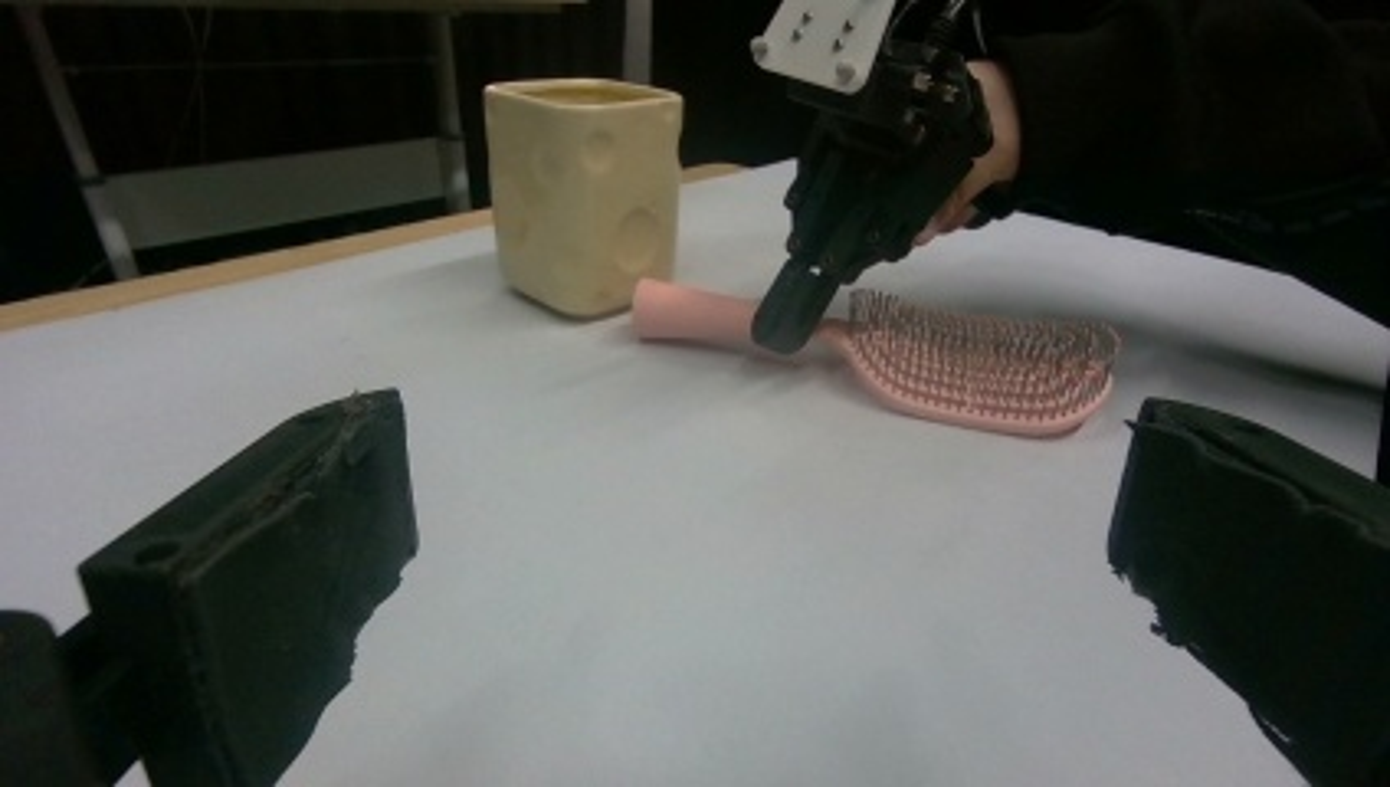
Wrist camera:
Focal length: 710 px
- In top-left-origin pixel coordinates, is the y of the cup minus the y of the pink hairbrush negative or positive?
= negative
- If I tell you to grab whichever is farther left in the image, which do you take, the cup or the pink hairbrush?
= the cup
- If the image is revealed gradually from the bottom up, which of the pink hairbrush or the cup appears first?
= the pink hairbrush
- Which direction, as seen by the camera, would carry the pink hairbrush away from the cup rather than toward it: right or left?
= right
